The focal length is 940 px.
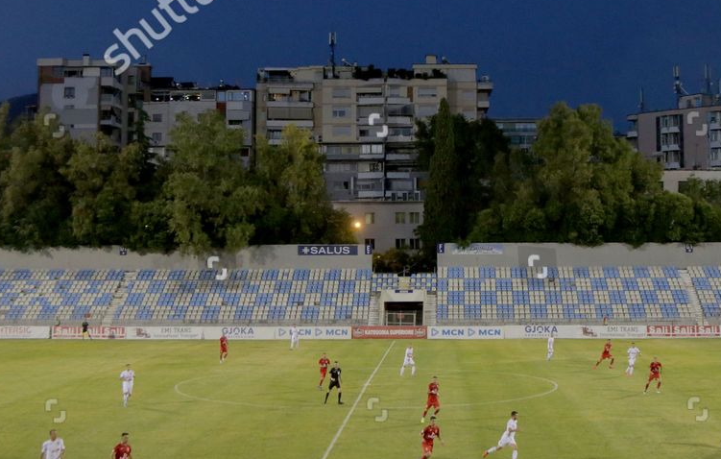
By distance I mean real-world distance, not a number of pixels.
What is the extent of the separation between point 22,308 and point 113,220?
412 inches

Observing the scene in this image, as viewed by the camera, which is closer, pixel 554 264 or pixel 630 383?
pixel 630 383

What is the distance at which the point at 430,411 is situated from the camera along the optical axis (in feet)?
112

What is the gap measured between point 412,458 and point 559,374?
1975 centimetres

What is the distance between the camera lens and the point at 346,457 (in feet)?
90.8

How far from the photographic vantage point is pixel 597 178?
78561 millimetres

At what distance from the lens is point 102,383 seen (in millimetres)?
44149

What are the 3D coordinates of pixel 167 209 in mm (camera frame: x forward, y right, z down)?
(78729, -15752, -1669)

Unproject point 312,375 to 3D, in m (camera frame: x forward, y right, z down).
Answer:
(46.31, -2.26, 7.02)

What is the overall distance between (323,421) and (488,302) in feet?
132

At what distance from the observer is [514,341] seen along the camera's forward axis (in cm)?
6517

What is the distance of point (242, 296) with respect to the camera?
76.1 meters

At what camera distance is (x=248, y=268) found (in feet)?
262

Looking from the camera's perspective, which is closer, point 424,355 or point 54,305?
point 424,355

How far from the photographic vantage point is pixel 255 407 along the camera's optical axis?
3686 cm

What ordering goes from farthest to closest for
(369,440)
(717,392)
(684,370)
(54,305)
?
(54,305) → (684,370) → (717,392) → (369,440)

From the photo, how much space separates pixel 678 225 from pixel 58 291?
50.4 metres

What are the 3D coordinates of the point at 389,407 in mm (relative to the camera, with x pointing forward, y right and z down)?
(36611, 1140, 6778)

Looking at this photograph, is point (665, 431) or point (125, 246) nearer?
point (665, 431)

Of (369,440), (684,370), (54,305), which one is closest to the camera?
(369,440)

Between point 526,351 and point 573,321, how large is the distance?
13.7 metres

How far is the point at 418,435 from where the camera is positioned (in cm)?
3092

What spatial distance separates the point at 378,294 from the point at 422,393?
1340 inches
